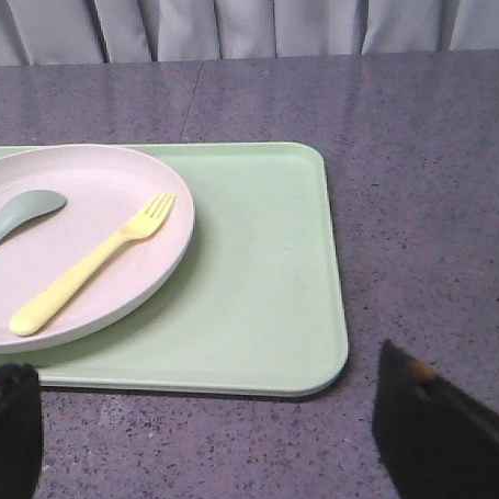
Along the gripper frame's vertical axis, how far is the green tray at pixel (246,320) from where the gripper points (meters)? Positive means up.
-0.091
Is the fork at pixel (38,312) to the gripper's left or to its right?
left
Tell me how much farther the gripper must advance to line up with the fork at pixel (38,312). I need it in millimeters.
217
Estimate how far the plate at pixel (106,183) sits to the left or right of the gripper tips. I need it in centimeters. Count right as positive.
-8.0
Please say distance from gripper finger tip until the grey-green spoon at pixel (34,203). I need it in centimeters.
35.3
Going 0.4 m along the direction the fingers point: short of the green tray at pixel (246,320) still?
no
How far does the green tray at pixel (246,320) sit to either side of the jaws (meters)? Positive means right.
0.029
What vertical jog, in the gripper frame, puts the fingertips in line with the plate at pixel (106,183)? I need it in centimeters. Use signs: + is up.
-3.8
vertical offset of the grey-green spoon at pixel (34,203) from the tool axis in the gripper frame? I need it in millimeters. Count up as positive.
-47
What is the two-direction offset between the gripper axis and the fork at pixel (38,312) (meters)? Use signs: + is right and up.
[-0.105, -0.090]
